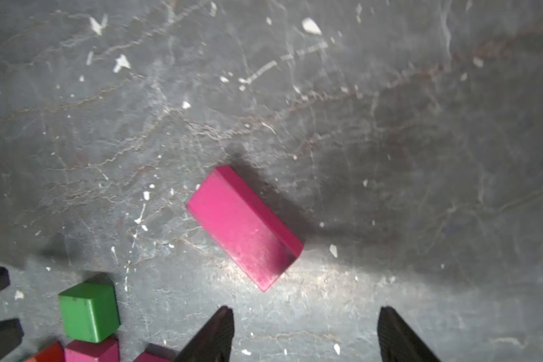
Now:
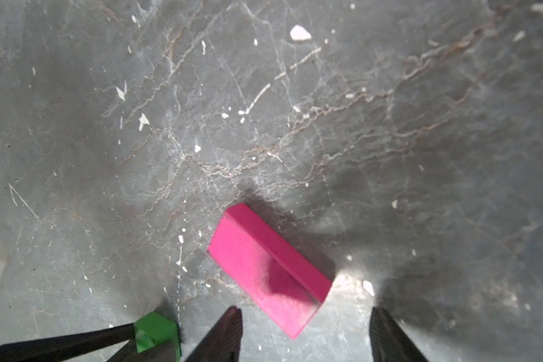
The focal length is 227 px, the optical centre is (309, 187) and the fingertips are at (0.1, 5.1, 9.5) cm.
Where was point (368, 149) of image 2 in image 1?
[352, 135]
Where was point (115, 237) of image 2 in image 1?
[50, 186]
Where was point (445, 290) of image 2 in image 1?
[391, 253]
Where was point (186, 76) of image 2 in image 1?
[187, 30]
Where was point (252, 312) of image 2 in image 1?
[217, 274]
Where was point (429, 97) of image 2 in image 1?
[403, 105]
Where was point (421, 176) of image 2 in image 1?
[387, 164]
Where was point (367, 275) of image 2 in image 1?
[334, 239]
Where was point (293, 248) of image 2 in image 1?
[272, 212]
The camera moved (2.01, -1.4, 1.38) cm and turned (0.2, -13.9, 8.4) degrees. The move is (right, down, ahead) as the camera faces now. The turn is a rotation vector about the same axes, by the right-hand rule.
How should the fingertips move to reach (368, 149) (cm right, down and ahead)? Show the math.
In image 1: (352, 135)
Lens distortion: small
Without the rotation = (352, 135) rotated by (-0.2, 13.9, -8.4) degrees = (404, 122)
Disparity in x = 404 - 368 = 36 px
Pixels from centre = 404 - 309 = 95 px
Depth = (focal length * move right - pixels from centre * move ahead) / disparity = (227 * 2.01 - 95 * 1.38) / 36 = (456.27 - 131.1) / 36 = 325.17 / 36 = 9.0 cm
Right of the camera = (x - centre x) * depth / focal length = (368 - 309) * 9.0 / 227 = 2.3 cm
Down from the camera = (y - centre y) * depth / focal length = (149 - 187) * 9.0 / 227 = -1.5 cm
From the fingertips = (right, down, depth) - fingertips = (2.3, -1.5, 9.0) - (0.1, 5.1, 9.5) = (2.2, -6.6, -0.5) cm
If I closed now, would that point be between the fingertips? no
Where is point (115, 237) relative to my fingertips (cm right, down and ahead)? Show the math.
In image 1: (50, 186)
Lens distortion: small
Without the rotation = (50, 186) rotated by (-0.2, 13.9, -8.4) degrees = (153, 214)
Disparity in x = 153 - 115 = 38 px
Pixels from centre = 153 - 309 = -156 px
Depth = (focal length * move right - pixels from centre * move ahead) / disparity = (227 * 2.01 - (-156) * 1.38) / 38 = (456.27 - (-215.28)) / 38 = 671.55 / 38 = 17.7 cm
Right of the camera ≈ -15.2 cm
Down from the camera ≈ 3.6 cm
From the fingertips = (right, down, depth) - fingertips = (-15.2, 3.6, 17.7) - (0.1, 5.1, 9.5) = (-15.3, -1.5, 8.2) cm
If I closed now, would that point be between the fingertips? no
